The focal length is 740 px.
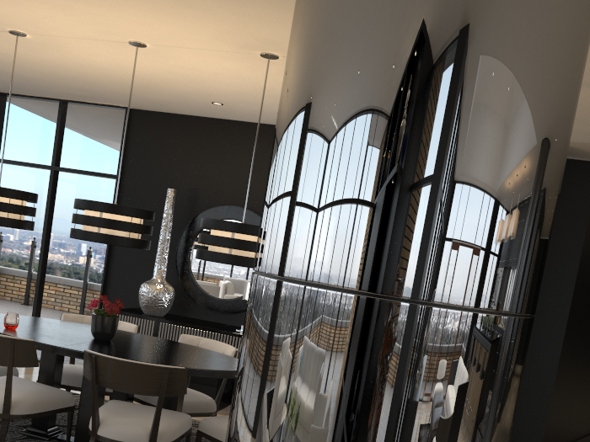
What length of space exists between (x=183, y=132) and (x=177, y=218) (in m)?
0.84

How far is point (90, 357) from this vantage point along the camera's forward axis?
416 cm

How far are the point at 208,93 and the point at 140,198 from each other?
5.60 feet

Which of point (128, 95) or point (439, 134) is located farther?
point (128, 95)

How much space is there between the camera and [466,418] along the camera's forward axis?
1301mm

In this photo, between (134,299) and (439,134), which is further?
(134,299)

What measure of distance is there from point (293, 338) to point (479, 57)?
544mm

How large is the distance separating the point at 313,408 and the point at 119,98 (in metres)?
6.32

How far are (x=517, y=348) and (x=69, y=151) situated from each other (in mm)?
6923

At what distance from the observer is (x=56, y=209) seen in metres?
7.70

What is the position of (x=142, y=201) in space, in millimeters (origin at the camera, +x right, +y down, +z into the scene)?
(-1533, -196, 7519)

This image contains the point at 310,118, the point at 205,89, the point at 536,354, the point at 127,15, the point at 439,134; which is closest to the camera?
the point at 439,134

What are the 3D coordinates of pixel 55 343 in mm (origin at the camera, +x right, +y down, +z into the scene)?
(-1469, 744, 4423)

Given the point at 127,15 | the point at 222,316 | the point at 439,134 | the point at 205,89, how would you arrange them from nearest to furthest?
the point at 439,134, the point at 127,15, the point at 205,89, the point at 222,316

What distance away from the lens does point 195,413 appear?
16.6 ft

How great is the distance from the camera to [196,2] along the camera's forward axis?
4.02 m

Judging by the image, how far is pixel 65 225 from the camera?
766 cm

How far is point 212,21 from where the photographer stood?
4.30m

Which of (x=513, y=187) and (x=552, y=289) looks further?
(x=552, y=289)

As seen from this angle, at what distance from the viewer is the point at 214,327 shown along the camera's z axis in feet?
22.4

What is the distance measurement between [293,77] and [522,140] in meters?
0.42

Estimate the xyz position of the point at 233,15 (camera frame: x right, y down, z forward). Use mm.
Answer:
(-336, -1082, 4145)

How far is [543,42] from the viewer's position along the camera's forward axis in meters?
1.34
